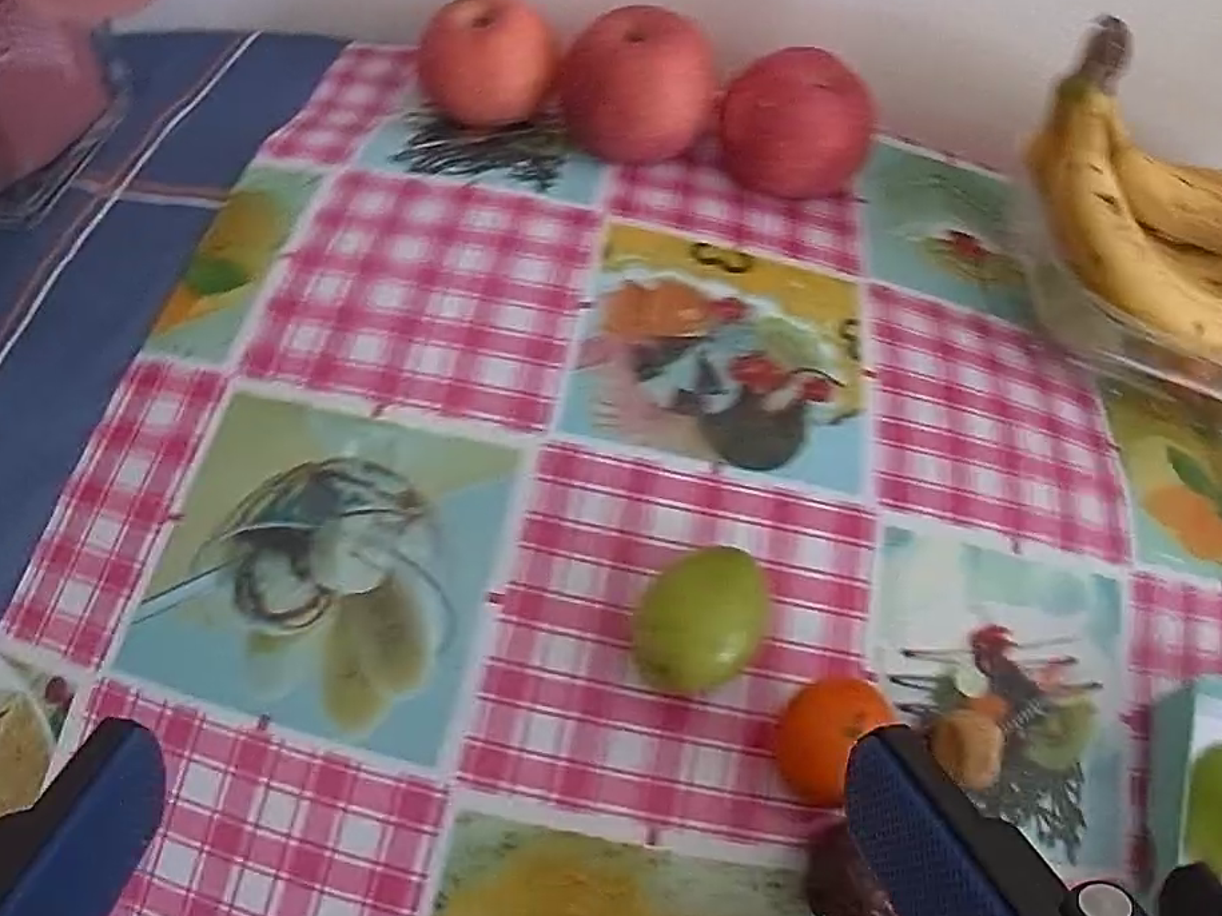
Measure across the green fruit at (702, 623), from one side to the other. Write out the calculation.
True span ≈ 3.7 cm
Edges: (667, 569), (736, 673)
Apparent span = √((736 − 667)² + (673 − 569)²) = 125 px
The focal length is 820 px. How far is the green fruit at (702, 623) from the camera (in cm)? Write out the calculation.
Distance from the camera = focal length × true span ÷ apparent span = 820 × 3.7 ÷ 125 = 24.3 cm
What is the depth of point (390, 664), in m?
0.248
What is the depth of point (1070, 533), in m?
0.263
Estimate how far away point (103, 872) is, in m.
0.086
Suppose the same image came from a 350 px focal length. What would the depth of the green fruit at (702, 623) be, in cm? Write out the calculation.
Distance from the camera = focal length × true span ÷ apparent span = 350 × 3.7 ÷ 125 = 10.4 cm
